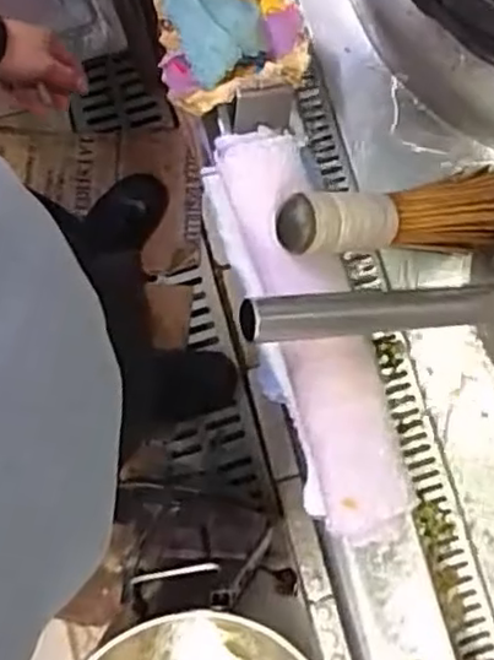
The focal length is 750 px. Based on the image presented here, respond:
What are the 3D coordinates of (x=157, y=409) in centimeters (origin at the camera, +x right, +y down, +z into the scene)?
(-16.5, 13.5, 148.1)

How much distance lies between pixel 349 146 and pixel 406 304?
22.4 centimetres

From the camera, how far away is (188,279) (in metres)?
1.482

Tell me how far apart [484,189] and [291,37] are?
0.235m

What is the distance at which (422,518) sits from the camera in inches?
28.59

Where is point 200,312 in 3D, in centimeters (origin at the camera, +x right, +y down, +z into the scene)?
(-8.8, -4.3, 147.8)

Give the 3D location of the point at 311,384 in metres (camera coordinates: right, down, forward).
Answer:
(0.054, 0.040, 0.630)

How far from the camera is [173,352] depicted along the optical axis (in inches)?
58.36

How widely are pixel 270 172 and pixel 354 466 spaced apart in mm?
246

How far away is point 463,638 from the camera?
72.2 centimetres

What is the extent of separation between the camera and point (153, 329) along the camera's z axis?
148.8 cm

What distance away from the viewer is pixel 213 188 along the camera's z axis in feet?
2.160

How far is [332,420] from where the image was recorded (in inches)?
24.57

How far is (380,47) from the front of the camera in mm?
726

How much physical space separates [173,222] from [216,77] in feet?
2.805

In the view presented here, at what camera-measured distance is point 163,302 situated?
148.7 centimetres
